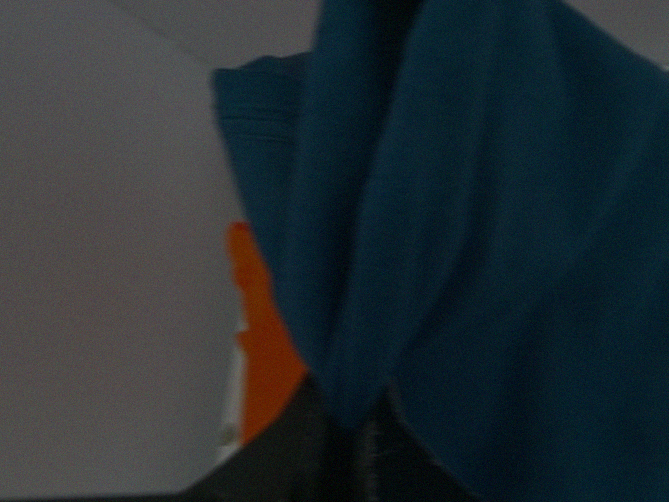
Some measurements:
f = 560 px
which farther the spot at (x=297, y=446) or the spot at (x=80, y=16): spot at (x=80, y=16)
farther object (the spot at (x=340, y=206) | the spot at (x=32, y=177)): spot at (x=32, y=177)
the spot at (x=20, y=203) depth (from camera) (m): 0.30
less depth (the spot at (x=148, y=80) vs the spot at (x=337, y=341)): spot at (x=337, y=341)
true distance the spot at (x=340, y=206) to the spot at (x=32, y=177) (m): 0.25
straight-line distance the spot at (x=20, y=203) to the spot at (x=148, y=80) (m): 0.11
